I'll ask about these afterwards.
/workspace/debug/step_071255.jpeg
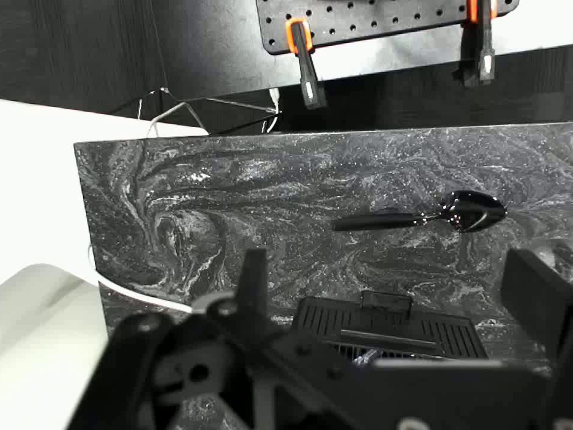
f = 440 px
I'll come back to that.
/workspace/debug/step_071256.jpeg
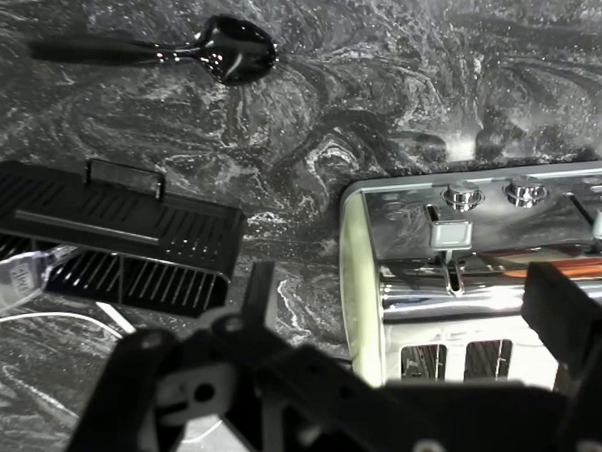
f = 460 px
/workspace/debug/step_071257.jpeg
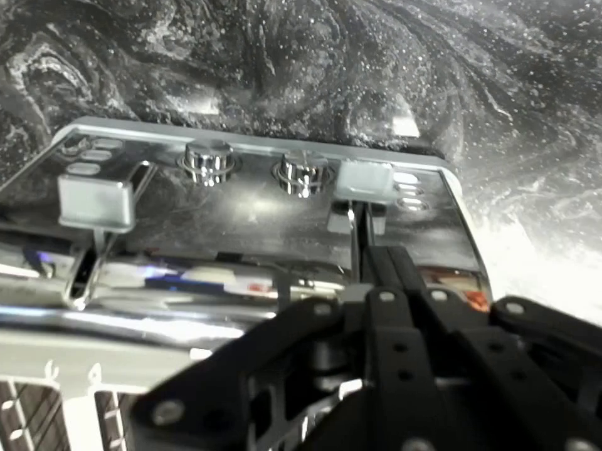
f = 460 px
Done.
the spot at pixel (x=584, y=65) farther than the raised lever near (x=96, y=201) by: 10 centimeters
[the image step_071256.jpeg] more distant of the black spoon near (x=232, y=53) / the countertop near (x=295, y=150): The countertop
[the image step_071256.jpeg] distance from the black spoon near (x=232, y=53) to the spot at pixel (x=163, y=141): 12 centimeters
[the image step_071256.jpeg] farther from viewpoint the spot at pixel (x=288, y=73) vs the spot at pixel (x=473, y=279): The spot at pixel (x=288, y=73)
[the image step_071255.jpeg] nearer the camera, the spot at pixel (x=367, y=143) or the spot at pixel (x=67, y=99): The spot at pixel (x=367, y=143)
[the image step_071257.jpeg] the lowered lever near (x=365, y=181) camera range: 27 centimeters
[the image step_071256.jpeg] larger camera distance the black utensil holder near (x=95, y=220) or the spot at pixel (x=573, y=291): The black utensil holder near (x=95, y=220)
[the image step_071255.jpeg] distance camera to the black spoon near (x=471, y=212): 55 centimeters
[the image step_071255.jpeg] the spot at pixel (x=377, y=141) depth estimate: 58 centimeters
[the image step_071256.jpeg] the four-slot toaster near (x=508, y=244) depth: 36 centimeters
